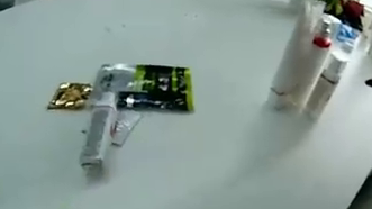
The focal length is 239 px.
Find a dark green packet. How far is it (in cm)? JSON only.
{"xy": [158, 88], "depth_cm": 36.2}
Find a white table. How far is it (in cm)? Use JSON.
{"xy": [197, 181], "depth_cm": 26.0}
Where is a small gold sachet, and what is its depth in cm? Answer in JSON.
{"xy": [69, 94], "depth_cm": 31.8}
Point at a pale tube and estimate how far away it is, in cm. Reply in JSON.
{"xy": [97, 136], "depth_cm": 23.9}
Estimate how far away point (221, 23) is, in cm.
64.1
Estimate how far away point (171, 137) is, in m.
0.299
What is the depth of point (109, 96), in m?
0.293
